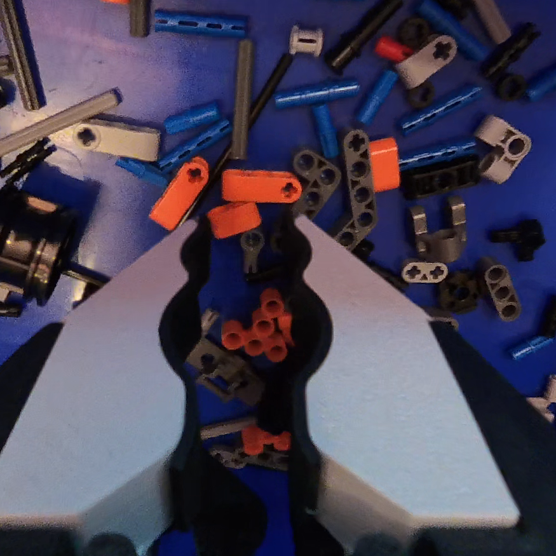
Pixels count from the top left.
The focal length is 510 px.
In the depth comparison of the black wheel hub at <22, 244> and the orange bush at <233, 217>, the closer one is the black wheel hub.
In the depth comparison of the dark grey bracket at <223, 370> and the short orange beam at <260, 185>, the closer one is the short orange beam.
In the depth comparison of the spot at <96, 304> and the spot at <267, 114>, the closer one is the spot at <96, 304>.
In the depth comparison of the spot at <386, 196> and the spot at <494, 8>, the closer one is the spot at <494, 8>.
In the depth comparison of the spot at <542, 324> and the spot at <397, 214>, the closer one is the spot at <397, 214>.
